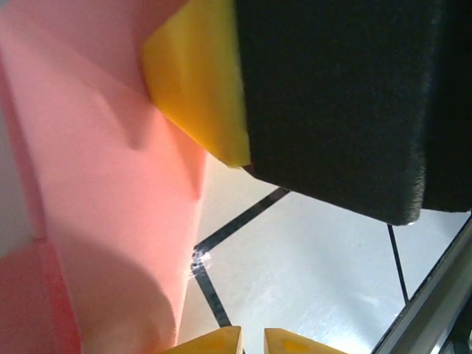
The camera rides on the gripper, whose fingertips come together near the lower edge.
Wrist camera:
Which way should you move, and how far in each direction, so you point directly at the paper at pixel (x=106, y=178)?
Left by 0.036 m, then up by 0.042 m
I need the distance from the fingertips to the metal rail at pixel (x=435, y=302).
0.168 m
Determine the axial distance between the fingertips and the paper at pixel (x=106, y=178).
0.012 m
